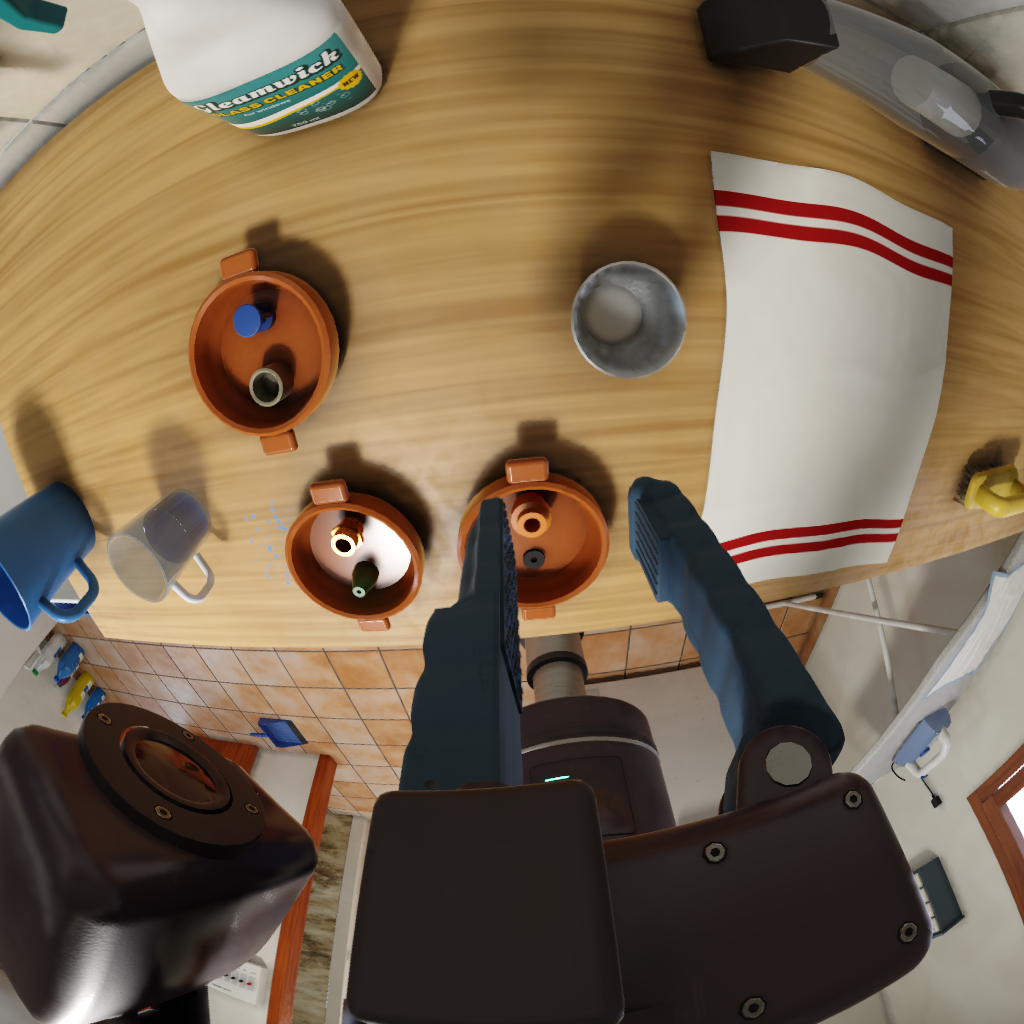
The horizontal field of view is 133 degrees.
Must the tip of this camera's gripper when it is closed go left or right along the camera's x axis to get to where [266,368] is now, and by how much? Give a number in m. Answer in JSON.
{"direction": "left", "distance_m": 0.173}

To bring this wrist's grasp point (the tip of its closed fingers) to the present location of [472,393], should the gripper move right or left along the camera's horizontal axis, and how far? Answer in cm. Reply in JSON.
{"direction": "left", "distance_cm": 2.8}

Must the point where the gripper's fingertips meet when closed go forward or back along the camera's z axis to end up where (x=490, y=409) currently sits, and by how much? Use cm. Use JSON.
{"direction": "forward", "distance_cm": 11.6}

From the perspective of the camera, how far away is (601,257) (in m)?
0.266

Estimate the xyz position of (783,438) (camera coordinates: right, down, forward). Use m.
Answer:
(0.238, -0.064, 0.334)

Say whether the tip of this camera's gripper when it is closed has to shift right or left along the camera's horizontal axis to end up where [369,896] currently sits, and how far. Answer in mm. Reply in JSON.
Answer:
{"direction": "left", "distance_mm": 17}

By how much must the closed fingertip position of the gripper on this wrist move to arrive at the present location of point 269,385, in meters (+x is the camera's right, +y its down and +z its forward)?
(-0.182, -0.103, 0.086)

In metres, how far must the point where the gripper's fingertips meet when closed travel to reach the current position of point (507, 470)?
0.112

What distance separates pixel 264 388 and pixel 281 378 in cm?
2.9

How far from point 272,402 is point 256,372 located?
2.5cm

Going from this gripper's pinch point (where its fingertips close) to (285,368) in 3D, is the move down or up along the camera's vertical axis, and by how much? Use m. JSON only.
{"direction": "up", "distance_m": 0.113}

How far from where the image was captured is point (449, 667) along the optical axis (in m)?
0.110

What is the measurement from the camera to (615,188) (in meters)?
0.240

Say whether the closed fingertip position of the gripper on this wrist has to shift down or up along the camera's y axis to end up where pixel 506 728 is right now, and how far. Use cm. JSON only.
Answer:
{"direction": "down", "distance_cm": 4.6}

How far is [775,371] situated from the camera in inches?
11.99

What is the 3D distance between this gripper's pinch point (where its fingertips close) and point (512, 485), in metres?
0.113

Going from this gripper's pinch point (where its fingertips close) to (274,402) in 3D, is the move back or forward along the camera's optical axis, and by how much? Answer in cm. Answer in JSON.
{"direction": "forward", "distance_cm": 7.7}

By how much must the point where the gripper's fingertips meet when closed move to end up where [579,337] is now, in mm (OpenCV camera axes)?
(41, -114, 48)

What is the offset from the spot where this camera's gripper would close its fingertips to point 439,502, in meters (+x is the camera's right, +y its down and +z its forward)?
(-0.058, -0.016, 0.152)

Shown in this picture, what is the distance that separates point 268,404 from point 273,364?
0.099 ft
